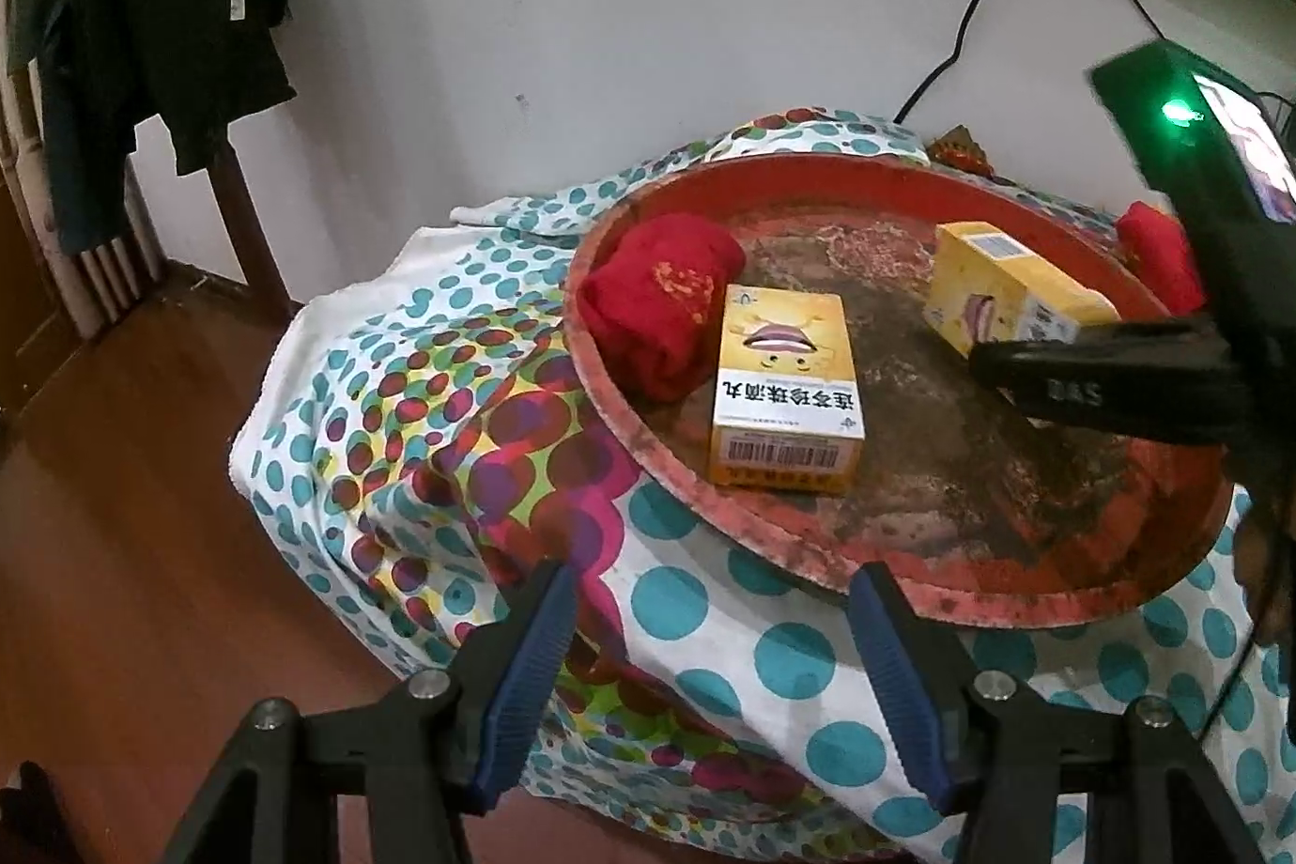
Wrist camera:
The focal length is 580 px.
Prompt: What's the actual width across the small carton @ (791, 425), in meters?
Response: 0.050 meters.

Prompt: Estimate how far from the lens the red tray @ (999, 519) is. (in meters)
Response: 0.198 meters.

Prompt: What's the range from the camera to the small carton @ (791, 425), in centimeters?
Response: 18.7 centimeters.

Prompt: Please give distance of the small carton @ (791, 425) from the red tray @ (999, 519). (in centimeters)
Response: 9.2 centimeters.

